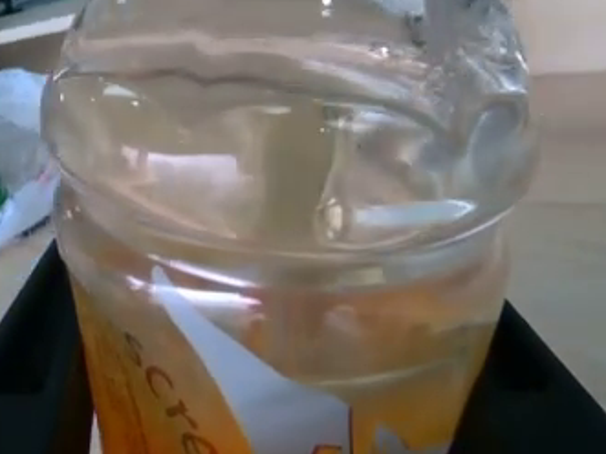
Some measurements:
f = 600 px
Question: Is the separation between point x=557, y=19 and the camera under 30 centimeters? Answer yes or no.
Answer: no

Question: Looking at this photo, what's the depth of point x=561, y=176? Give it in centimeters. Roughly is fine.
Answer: Approximately 48 centimeters.

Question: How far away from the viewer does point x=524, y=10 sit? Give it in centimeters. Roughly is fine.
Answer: I'd say 58 centimeters.

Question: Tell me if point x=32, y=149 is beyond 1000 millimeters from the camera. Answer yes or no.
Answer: no

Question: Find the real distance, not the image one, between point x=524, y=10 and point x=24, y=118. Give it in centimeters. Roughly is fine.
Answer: 57 centimeters or so.

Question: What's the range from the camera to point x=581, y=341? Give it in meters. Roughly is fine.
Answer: Close to 0.35 meters.

